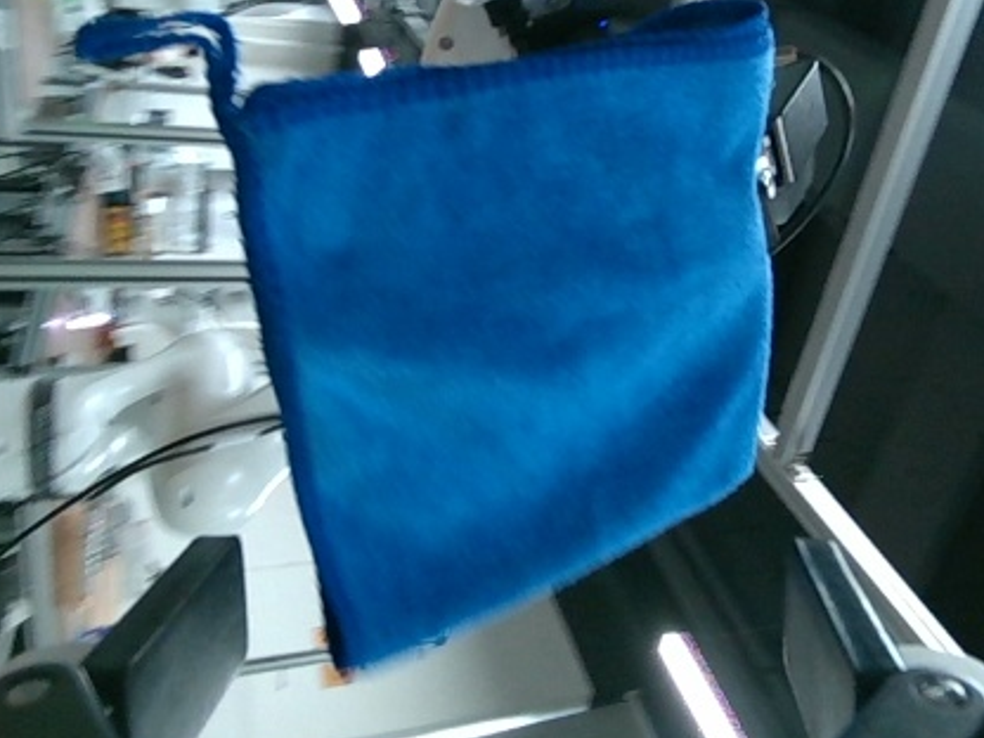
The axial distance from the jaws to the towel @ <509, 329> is 2 inches.
